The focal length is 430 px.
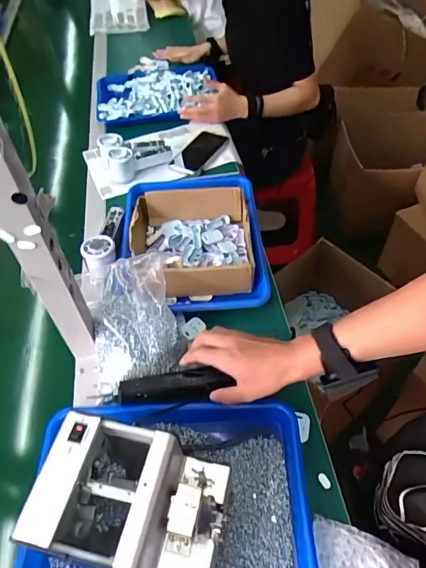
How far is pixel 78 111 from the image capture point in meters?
1.734

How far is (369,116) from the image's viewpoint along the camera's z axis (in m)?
1.824

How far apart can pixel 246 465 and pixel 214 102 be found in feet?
2.633

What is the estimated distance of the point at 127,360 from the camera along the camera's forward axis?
59.6cm

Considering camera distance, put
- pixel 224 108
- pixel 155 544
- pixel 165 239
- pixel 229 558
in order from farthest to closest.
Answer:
pixel 224 108
pixel 165 239
pixel 229 558
pixel 155 544

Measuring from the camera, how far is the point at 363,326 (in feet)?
1.588

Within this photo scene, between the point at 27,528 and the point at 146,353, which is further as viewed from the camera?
the point at 146,353

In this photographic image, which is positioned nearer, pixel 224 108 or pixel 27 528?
pixel 27 528

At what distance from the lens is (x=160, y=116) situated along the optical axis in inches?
41.21

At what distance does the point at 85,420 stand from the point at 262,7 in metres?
1.187

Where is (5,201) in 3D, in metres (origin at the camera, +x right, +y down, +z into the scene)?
(-0.205, -0.081, 0.424)

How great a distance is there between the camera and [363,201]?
1.671m

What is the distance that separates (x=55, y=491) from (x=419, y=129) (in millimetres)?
2088

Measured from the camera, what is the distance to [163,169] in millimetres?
946

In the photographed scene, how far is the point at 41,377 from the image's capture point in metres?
1.061

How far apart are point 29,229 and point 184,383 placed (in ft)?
0.928

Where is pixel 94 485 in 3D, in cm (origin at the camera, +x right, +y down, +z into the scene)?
(-11.6, 19.8, 42.3)

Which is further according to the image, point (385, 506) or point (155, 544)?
point (385, 506)

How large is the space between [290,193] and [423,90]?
3.348ft

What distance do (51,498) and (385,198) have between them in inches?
63.27

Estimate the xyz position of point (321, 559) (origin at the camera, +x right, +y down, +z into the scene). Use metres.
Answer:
(0.123, 0.313, 0.487)

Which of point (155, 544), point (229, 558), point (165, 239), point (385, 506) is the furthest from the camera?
point (165, 239)

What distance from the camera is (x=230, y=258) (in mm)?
743
